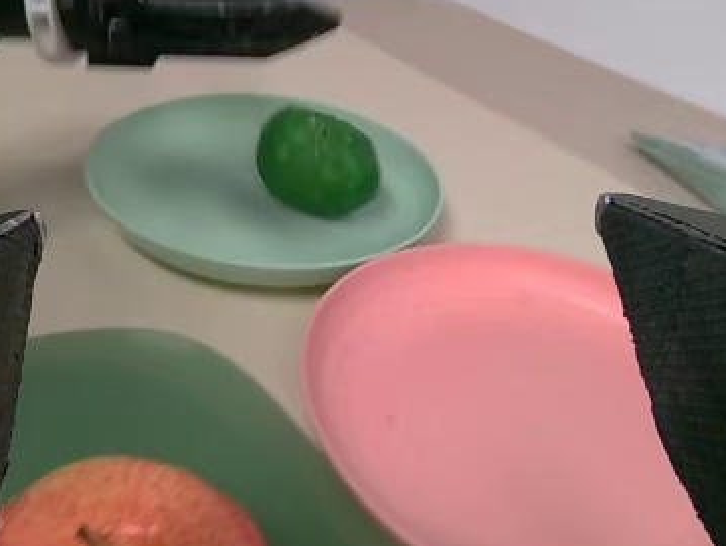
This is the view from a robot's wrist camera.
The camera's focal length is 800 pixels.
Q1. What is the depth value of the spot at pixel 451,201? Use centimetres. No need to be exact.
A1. 48 cm

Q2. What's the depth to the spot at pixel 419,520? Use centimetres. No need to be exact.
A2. 28 cm

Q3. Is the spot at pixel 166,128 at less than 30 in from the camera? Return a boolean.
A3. True

